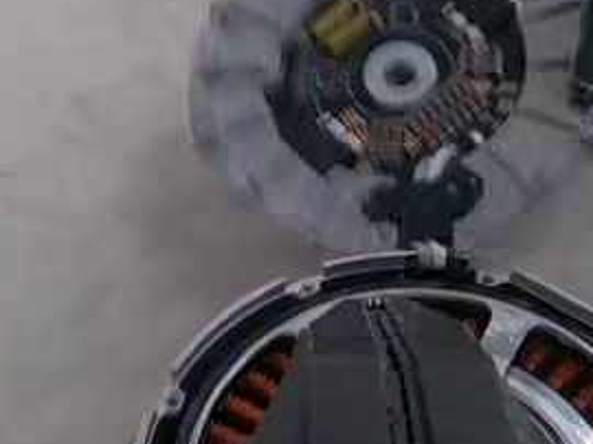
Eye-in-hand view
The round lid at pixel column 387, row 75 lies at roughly 7.1 in from the camera.
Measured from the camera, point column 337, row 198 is 7.0 in away.
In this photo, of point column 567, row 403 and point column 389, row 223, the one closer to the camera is point column 567, row 403.
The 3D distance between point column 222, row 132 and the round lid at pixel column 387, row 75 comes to 1.4 in.
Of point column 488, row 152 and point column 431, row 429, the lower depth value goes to point column 431, row 429.
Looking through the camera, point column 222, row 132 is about 7.2 in away.
